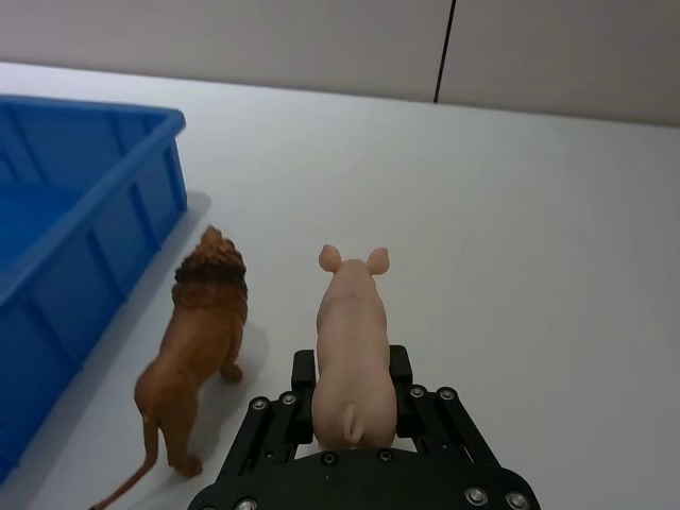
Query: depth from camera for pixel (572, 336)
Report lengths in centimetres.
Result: ~25.0 centimetres.
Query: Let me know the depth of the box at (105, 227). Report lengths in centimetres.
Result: ~21.8 centimetres.
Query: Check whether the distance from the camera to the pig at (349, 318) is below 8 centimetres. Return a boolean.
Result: False
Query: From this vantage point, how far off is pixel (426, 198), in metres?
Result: ~0.353 metres.
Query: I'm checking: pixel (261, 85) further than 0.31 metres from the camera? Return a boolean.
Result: True
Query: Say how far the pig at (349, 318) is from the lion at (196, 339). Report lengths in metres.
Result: ~0.065 metres.
